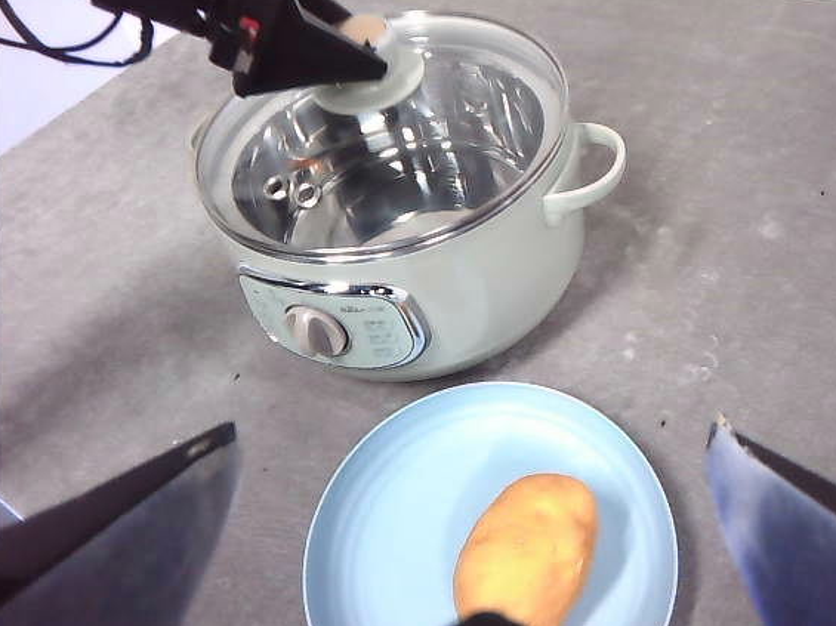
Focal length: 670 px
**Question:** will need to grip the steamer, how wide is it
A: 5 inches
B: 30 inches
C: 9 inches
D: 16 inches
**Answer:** C

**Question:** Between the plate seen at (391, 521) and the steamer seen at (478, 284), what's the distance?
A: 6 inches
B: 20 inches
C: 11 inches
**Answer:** A

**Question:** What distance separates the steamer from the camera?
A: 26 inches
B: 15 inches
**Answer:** B

